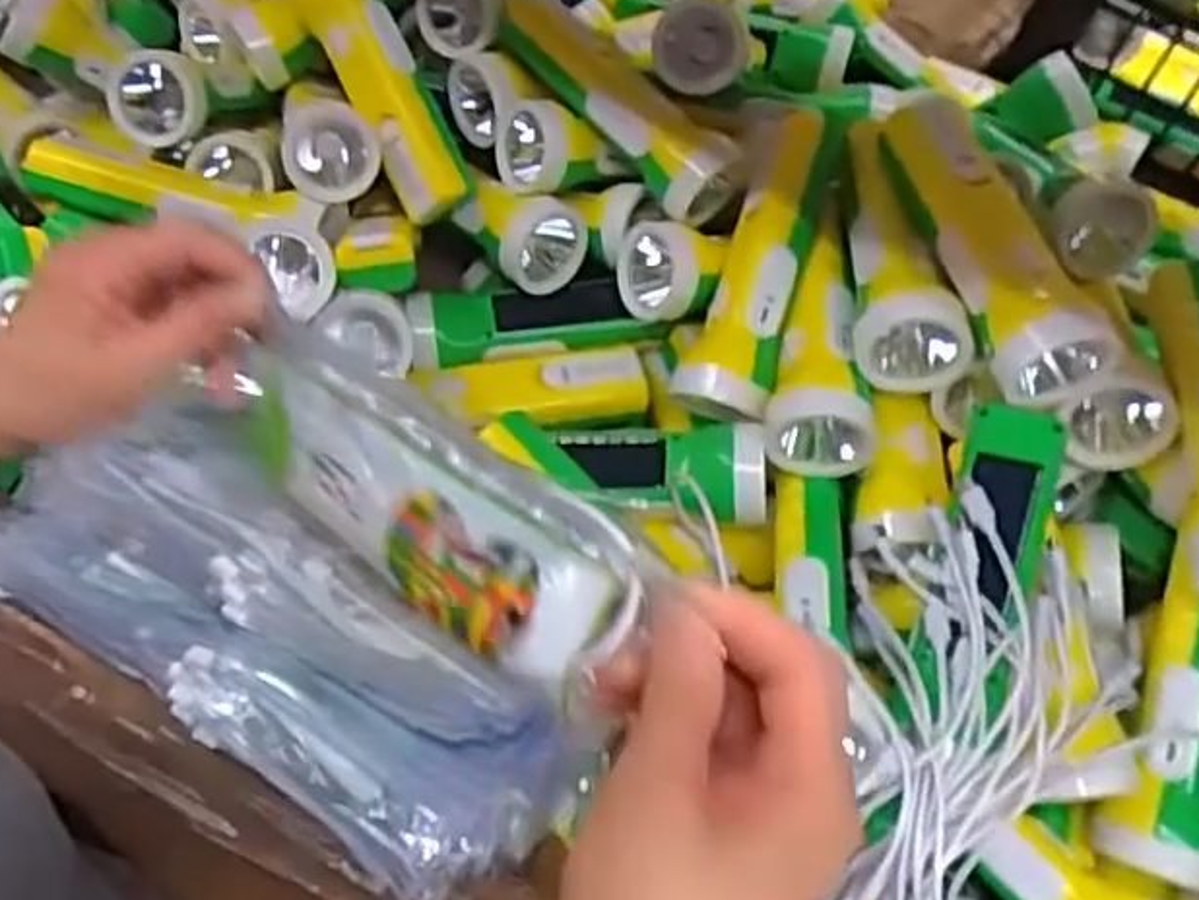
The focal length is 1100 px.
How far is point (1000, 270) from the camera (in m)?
0.51
